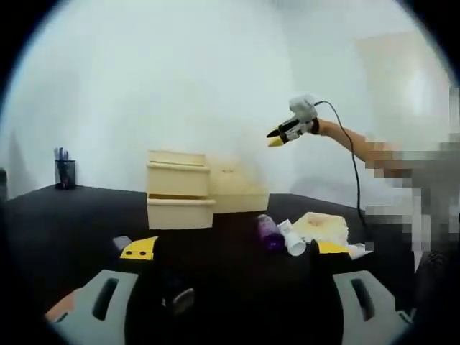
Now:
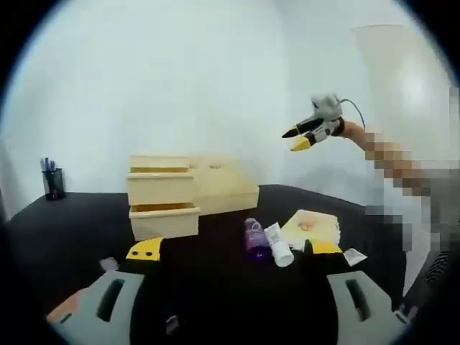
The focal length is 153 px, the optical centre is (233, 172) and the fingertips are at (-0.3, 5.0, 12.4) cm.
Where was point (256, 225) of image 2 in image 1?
[268, 219]
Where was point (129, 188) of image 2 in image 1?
[148, 176]
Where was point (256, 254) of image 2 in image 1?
[270, 243]
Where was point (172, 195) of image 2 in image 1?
[189, 187]
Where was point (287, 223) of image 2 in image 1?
[297, 221]
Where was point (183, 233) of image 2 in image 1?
[198, 226]
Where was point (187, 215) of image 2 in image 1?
[204, 207]
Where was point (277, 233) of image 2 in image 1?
[288, 227]
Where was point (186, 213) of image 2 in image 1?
[203, 204]
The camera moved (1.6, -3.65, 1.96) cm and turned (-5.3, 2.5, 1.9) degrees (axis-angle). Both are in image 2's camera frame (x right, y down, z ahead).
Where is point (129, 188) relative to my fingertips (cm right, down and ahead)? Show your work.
Match in image 1: (148, 176)
Lens distortion: too large to triangulate
Depth by eye ≈ 21.7 cm
Right of the camera ≈ -17.9 cm
Down from the camera ≈ 2.8 cm
Offset = (right, down, depth) - fingertips = (-17.9, 2.8, 21.7) - (-0.3, 5.0, 12.4) = (-17.6, -2.2, 9.3) cm
Would closing now pinch that exact spot? no
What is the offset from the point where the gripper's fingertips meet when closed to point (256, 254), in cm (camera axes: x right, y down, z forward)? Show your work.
Match in image 1: (270, 243)
Lens distortion: too large to triangulate
Depth by eye ≈ 20.7 cm
Right of the camera ≈ 3.6 cm
Down from the camera ≈ 12.6 cm
Offset = (right, down, depth) - fingertips = (3.6, 12.6, 20.7) - (-0.3, 5.0, 12.4) = (3.9, 7.6, 8.3) cm
Would closing now pinch that exact spot? no
